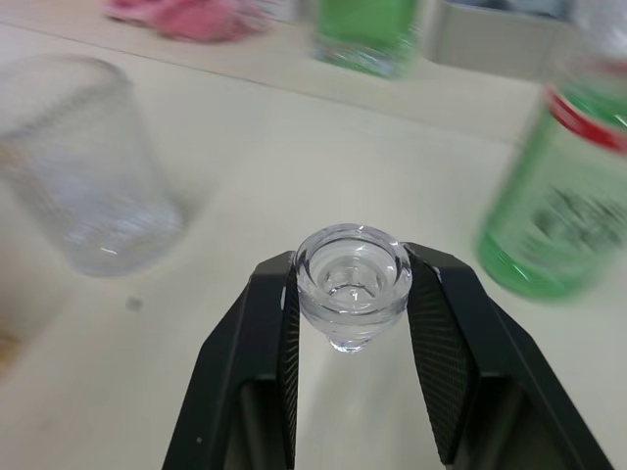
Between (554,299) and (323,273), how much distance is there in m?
0.16

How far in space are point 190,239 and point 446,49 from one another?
0.982ft

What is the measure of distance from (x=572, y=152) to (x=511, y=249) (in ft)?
0.20

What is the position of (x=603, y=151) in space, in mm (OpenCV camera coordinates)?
(113, -32, 147)

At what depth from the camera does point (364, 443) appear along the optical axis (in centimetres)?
13.6

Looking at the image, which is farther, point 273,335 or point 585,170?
point 585,170

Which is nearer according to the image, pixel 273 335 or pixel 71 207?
pixel 273 335

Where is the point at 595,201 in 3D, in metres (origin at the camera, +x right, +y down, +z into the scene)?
(0.118, -0.013, 0.159)

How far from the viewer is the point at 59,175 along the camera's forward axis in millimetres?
161

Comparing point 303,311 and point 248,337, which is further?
point 303,311

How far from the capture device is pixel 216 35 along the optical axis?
39.5cm

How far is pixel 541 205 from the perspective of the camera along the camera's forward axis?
178 millimetres

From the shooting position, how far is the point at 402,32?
1.079ft

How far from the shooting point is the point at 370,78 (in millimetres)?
366

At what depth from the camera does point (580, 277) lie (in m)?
0.18

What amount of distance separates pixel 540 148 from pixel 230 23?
346 millimetres

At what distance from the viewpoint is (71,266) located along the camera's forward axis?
0.22 m
